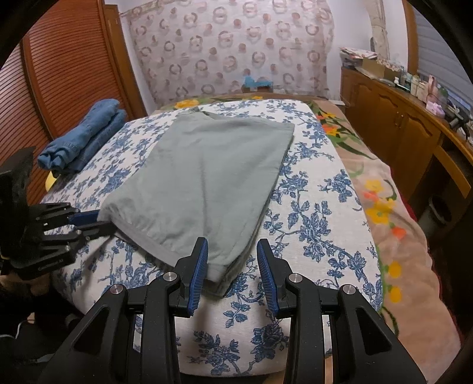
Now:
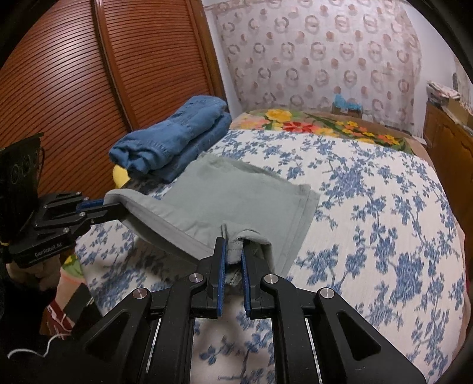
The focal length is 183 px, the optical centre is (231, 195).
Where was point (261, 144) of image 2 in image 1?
[144, 126]
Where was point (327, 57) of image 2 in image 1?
[235, 43]
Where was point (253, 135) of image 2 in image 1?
[141, 121]
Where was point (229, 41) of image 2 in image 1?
[142, 44]
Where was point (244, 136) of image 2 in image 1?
[135, 124]
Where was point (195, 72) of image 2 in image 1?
[107, 81]
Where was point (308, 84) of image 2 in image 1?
[217, 72]
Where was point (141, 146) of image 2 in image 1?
[57, 147]
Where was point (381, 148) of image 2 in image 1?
[247, 101]
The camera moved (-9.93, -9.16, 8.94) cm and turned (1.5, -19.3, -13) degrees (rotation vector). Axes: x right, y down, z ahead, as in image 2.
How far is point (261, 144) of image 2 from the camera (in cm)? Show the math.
In image 1: (144, 126)
Lens distortion: too large to triangulate
Depth ≈ 38.0 cm
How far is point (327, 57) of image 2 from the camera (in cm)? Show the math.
In image 1: (235, 43)
Lens distortion: too large to triangulate
Depth ≈ 124.7 cm
